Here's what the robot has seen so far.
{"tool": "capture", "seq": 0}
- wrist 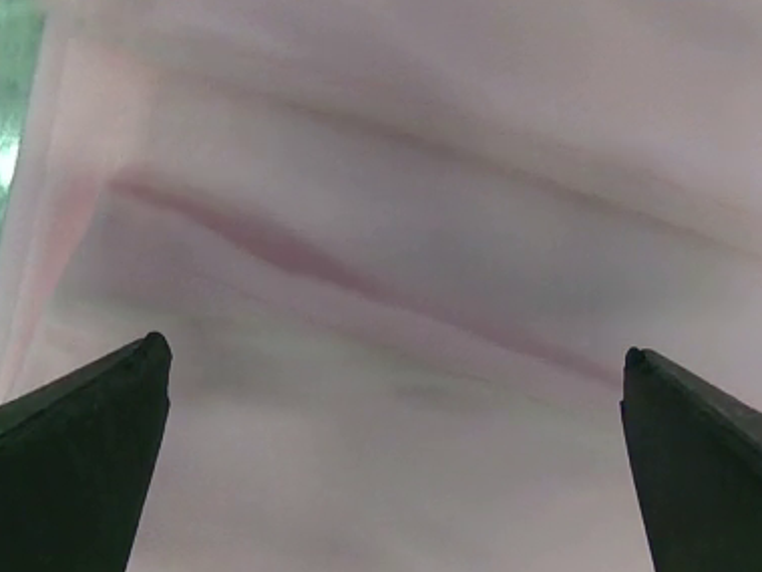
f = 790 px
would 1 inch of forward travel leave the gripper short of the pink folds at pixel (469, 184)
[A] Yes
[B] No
[A] Yes
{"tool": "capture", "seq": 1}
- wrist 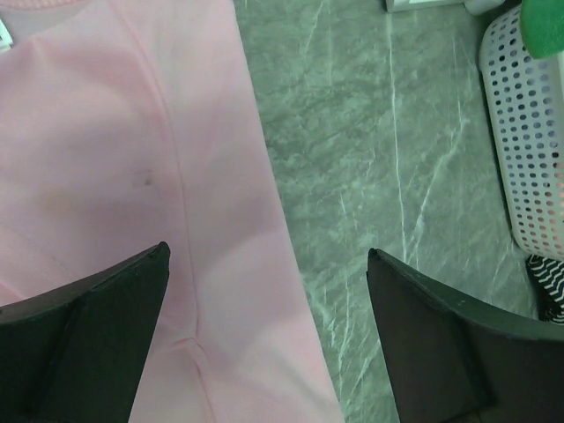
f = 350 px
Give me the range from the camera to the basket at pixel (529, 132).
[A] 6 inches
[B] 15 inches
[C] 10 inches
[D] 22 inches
[B] 15 inches
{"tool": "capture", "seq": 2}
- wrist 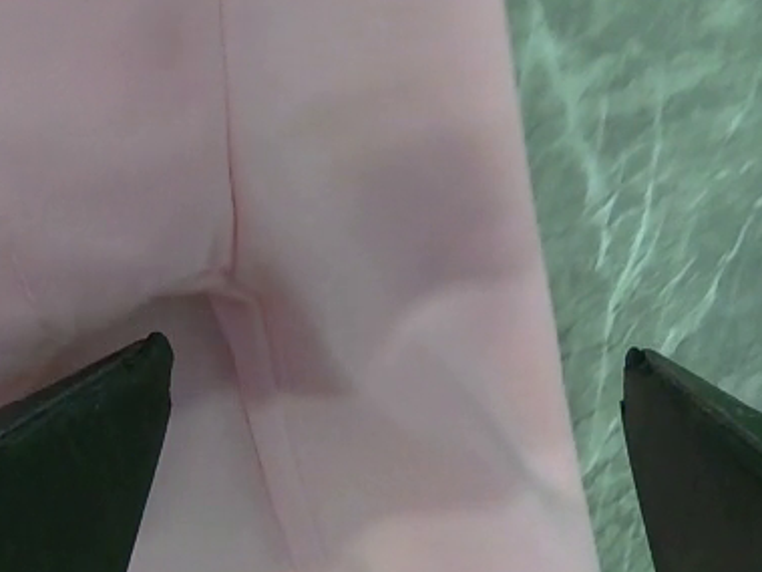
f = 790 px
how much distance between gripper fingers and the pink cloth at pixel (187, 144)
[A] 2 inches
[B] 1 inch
[A] 2 inches
